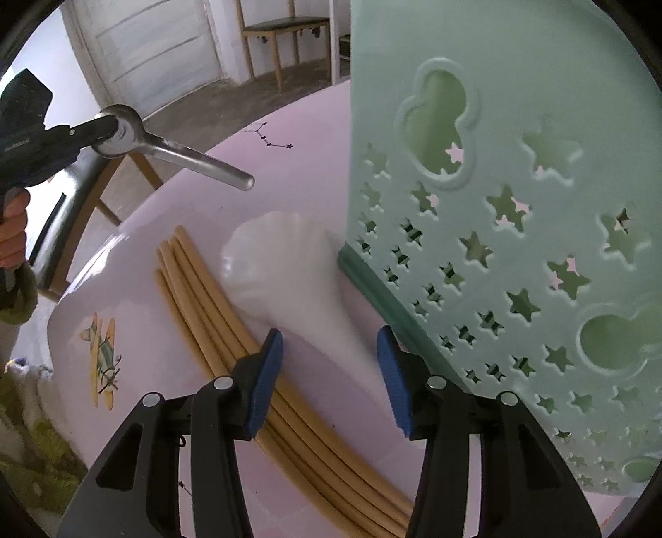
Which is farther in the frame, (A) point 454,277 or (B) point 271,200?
(B) point 271,200

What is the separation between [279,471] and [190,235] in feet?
0.476

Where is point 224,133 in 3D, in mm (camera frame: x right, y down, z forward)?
(-470, -640, 970)

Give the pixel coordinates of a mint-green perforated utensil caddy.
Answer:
(516, 215)

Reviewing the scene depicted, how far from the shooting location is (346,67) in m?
1.254

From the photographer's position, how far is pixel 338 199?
15.3 cm

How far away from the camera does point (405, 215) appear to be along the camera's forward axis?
0.075m

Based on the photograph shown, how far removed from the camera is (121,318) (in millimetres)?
123

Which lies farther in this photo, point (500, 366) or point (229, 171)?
point (229, 171)

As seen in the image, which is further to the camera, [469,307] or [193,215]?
[193,215]

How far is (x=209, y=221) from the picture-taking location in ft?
0.493

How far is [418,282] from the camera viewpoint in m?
0.087

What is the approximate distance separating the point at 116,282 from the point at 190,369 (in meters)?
0.092

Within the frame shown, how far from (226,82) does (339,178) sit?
180.7 centimetres

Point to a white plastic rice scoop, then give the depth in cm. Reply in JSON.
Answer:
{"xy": [289, 265], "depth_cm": 13.0}

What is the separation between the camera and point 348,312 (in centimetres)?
12.4

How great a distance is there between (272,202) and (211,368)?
10.4cm

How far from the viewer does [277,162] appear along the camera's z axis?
17.0 cm

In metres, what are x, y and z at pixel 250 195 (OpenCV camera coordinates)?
(-0.051, -0.051, 0.157)
